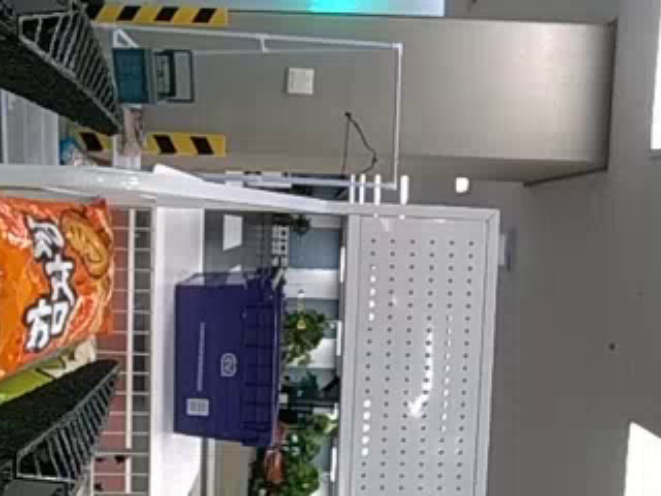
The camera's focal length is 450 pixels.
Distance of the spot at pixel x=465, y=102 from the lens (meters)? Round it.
Maybe 2.20 m.
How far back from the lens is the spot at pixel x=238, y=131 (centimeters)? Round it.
Somewhere near 219 cm.
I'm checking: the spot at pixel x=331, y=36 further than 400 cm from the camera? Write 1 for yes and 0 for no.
0
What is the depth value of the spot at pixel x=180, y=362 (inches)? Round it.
Around 55 in.
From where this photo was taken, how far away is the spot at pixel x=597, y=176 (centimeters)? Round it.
Roughly 231 cm.
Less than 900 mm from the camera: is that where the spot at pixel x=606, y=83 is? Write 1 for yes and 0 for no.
0
